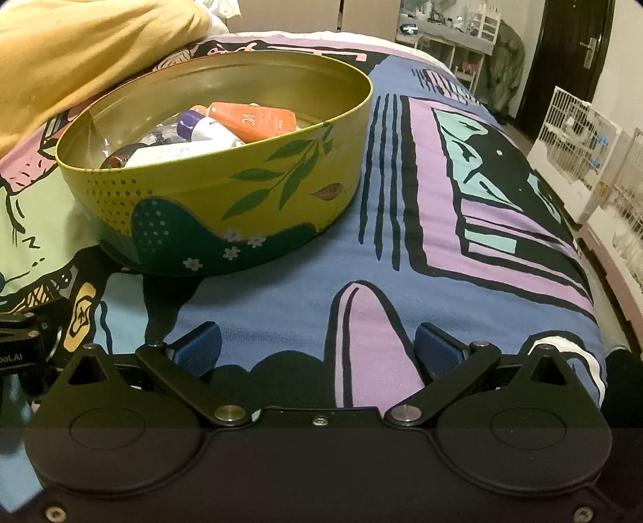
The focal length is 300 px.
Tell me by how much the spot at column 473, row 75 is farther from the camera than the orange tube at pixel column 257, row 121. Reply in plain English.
The depth of the spot at column 473, row 75 minus the depth of the orange tube at pixel column 257, row 121 comes out to 69.6 in.
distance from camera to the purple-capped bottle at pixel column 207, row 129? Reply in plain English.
The distance between the lens and the purple-capped bottle at pixel column 207, row 129 is 7.4 in.
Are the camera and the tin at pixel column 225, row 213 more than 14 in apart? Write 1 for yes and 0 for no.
0
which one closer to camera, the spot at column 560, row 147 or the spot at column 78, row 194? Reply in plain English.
Of the spot at column 560, row 147 and the spot at column 78, row 194, the one in front from the camera's view is the spot at column 78, row 194.
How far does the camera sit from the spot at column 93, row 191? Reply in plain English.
The camera depth at the spot at column 93, row 191 is 5.2 in.
